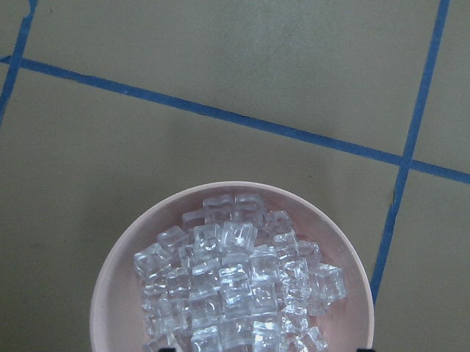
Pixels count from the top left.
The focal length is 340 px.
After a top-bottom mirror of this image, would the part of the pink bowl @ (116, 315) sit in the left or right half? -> left
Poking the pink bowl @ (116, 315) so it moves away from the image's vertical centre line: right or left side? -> right
